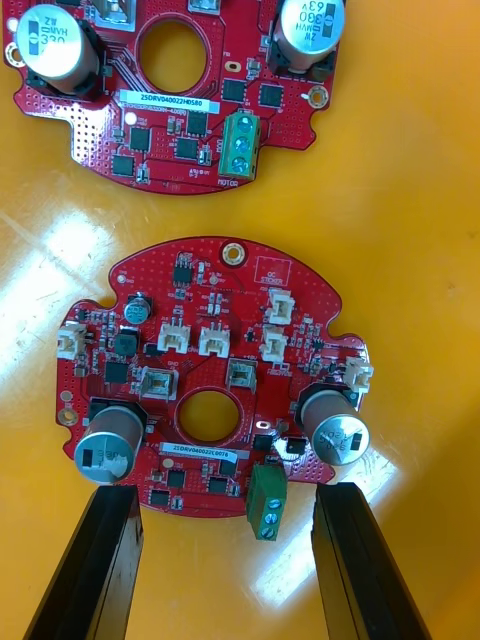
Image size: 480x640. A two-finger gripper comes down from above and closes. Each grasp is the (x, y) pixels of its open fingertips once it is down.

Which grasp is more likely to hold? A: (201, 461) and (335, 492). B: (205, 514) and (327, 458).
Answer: A

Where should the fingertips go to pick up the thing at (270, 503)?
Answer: [[214, 481], [311, 499]]

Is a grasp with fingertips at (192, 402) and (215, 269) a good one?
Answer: Yes

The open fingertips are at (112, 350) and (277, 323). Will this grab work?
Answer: No

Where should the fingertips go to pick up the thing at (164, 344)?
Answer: [[188, 384], [201, 288]]

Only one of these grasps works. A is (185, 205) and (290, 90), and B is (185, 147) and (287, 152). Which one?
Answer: B

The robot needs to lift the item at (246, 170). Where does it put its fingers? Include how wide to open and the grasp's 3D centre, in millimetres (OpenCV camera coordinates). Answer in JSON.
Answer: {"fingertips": [[182, 143], [290, 156]], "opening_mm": 31, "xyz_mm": [2, -46, 112]}

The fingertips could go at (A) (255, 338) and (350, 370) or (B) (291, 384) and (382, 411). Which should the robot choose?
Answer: B

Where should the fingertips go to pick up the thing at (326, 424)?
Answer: [[287, 362], [386, 449]]

